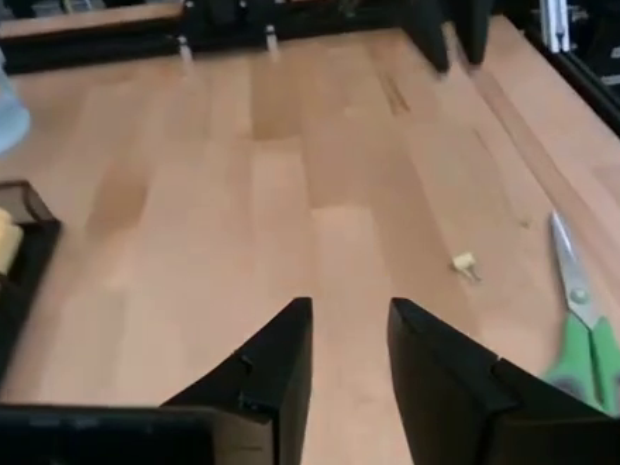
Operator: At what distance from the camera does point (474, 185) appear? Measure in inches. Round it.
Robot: 15 in
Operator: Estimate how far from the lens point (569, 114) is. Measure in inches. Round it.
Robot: 18 in
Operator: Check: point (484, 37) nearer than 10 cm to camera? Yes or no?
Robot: No
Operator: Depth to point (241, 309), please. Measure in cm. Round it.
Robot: 32 cm
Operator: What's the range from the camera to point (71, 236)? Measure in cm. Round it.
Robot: 38 cm
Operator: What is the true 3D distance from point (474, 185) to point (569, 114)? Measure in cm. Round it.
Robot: 15 cm
